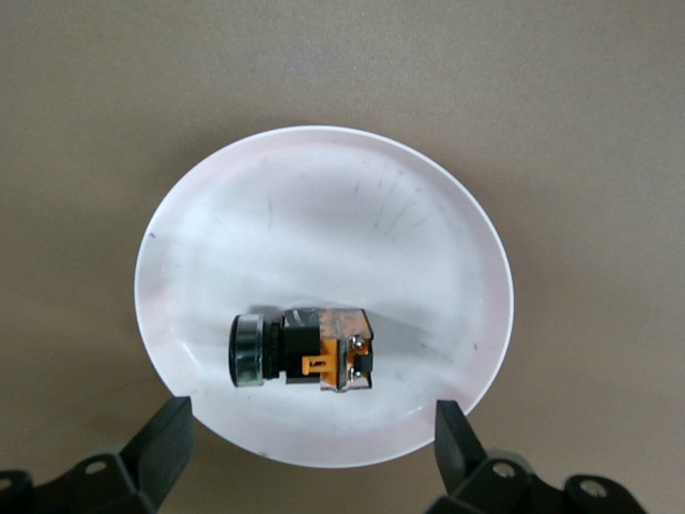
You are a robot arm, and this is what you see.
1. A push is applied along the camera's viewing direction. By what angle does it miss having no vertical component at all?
70°
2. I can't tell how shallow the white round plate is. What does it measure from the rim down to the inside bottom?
1.8 cm
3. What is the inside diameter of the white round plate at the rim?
17.9 cm
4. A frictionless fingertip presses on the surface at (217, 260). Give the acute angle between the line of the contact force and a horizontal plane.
84°
